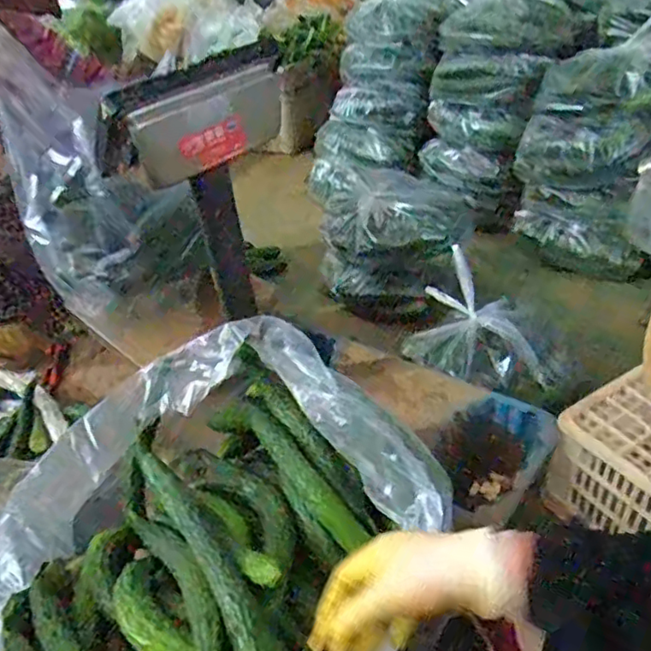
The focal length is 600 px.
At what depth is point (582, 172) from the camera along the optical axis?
1528 mm

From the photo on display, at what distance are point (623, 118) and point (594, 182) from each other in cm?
15.8

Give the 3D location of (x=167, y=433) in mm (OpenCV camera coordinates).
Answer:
(-218, 149, 833)

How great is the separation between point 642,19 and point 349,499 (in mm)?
1528

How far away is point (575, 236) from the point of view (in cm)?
158.7

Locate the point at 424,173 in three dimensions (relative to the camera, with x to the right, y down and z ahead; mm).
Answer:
(316, -483, 1924)

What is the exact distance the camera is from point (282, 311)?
4.141ft

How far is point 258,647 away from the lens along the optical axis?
0.54 m

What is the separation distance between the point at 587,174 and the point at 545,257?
250mm

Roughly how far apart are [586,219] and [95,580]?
1396 mm

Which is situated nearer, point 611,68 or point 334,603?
point 334,603

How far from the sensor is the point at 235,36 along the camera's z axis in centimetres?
228.3

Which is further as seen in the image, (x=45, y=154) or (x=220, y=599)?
(x=45, y=154)

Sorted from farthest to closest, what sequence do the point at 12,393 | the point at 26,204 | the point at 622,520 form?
1. the point at 12,393
2. the point at 26,204
3. the point at 622,520

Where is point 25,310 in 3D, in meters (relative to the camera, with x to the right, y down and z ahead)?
(-0.646, -0.031, 1.315)

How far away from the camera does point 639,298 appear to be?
1.64 meters

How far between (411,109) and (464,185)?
11.81 inches

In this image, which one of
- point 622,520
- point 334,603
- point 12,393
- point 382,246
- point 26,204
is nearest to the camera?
point 334,603

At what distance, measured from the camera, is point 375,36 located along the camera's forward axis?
6.094ft

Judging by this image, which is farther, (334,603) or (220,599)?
(220,599)

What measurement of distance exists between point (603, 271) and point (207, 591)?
4.586ft

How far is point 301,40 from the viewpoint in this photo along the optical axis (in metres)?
2.34

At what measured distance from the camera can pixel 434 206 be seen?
146.3cm
